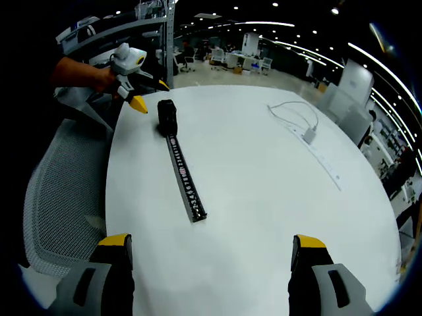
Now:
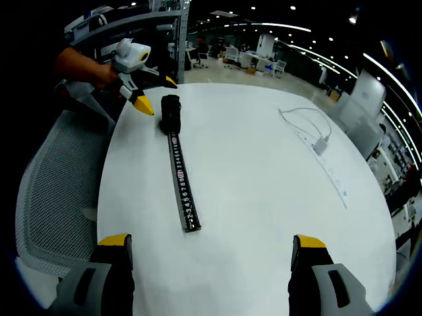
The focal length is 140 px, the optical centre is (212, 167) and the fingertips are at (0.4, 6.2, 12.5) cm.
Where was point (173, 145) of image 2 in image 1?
[172, 146]
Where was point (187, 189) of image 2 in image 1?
[190, 183]
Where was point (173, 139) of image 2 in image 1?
[171, 141]
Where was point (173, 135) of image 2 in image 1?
[171, 137]
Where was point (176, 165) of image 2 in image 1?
[177, 163]
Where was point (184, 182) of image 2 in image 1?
[187, 177]
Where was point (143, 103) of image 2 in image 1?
[138, 102]
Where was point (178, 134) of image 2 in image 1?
[176, 136]
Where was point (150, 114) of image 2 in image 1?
[144, 112]
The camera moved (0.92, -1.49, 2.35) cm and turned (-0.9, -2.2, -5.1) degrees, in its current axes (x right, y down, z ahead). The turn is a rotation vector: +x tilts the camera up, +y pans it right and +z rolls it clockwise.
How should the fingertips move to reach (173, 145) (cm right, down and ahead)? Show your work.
In image 1: (172, 146)
Lens distortion: small
Corrected for the turn = (172, 146) rotated by (0.9, 2.2, 5.1) degrees = (180, 141)
Shift in x = 180 - 173 = 7 px, too small to triangulate
Estimated depth ≈ 29.1 cm
Right of the camera ≈ -8.4 cm
Down from the camera ≈ -4.8 cm
From the fingertips = (right, down, depth) - fingertips = (-8.4, -4.8, 29.1) - (0.4, 6.2, 12.5) = (-8.8, -11.0, 16.6) cm
Is that point where the fingertips would close? no
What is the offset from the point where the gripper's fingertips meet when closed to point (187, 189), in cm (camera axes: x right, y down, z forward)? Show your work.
In image 1: (190, 183)
Lens distortion: small
Corrected for the turn = (190, 183) rotated by (0.9, 2.2, 5.1) degrees = (194, 179)
Shift in y = 179 - 189 = -10 px
Pixels from centre = 179 - 167 = 12 px
Depth = (focal length · move down - pixels from centre · move ahead) / shift = (140 · (-1.49) - 12 · 2.35) / (-10) = (-208.6 - 28.2) / (-10) = -236.8 / (-10) = 23.7 cm
Right of the camera = (x - centre x) · depth / focal length = (187 - 212) · 23.7 / 140 = -4.2 cm
Down from the camera = (y - centre y) · depth / focal length = (189 - 167) · 23.7 / 140 = 3.7 cm
From the fingertips = (right, down, depth) - fingertips = (-4.2, 3.7, 23.7) - (0.4, 6.2, 12.5) = (-4.6, -2.5, 11.2) cm
Is that point where the fingertips would close? no
